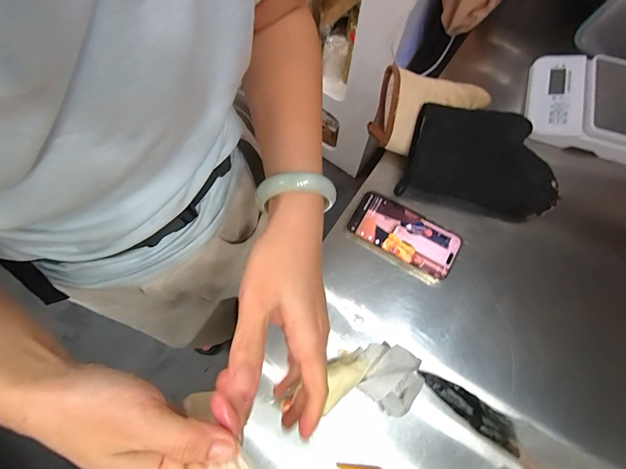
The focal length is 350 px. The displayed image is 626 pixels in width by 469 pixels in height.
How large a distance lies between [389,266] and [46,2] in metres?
0.45

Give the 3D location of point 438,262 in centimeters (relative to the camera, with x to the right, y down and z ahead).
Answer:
(17.8, 4.0, 49.6)

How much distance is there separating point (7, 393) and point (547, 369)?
1.12m

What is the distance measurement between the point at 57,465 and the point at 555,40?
6.074 feet

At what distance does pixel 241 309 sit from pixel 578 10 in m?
0.86

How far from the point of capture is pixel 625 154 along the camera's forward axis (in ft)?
1.74

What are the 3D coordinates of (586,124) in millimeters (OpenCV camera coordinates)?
(420, -169, 534)

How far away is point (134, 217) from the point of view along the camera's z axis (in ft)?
0.94

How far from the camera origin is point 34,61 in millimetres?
138

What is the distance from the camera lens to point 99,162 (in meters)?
0.20

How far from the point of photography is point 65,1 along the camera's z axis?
13.3 centimetres

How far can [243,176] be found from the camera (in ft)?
1.30

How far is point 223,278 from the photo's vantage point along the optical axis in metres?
0.47

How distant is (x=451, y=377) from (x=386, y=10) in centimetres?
70.7

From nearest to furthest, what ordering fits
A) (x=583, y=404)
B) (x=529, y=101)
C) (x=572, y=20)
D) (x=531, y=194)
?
1. (x=531, y=194)
2. (x=529, y=101)
3. (x=572, y=20)
4. (x=583, y=404)

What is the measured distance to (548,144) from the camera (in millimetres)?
566

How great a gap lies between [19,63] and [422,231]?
1.533ft

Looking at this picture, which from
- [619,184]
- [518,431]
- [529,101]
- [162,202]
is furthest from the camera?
[619,184]

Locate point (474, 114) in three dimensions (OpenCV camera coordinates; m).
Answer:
(0.239, -0.177, 0.514)

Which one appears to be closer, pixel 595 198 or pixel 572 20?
pixel 572 20

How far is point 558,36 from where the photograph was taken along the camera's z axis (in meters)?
0.72

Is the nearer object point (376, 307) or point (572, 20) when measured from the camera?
point (376, 307)

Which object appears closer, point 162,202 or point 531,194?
point 162,202
